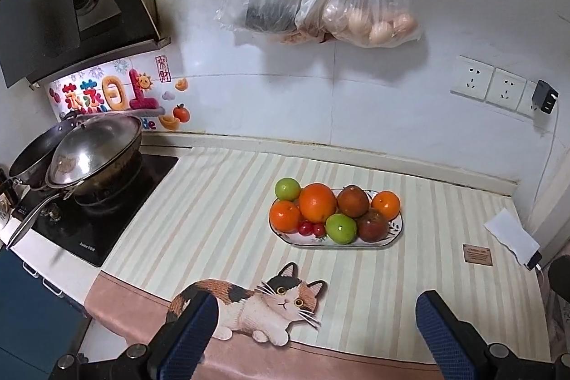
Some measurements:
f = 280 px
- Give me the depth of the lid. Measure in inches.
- 20.6in
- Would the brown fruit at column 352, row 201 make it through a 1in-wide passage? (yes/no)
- no
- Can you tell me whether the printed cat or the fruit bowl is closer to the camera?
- the printed cat
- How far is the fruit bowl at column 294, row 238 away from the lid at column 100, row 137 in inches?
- 21.7in
